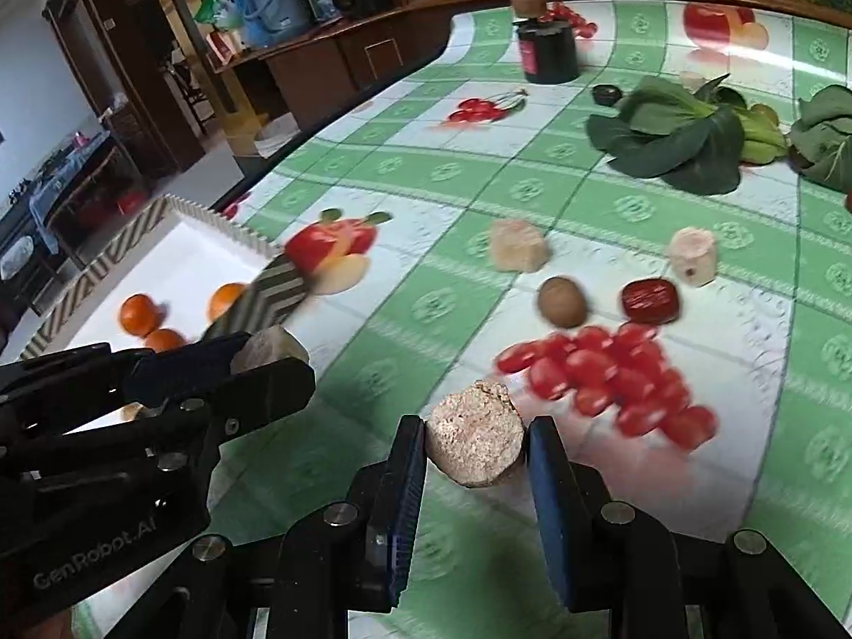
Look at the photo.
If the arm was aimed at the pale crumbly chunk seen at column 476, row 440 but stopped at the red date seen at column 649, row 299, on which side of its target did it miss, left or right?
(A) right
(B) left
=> (A) right
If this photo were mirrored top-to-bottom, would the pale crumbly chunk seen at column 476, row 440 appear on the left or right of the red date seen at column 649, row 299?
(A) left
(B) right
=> (A) left
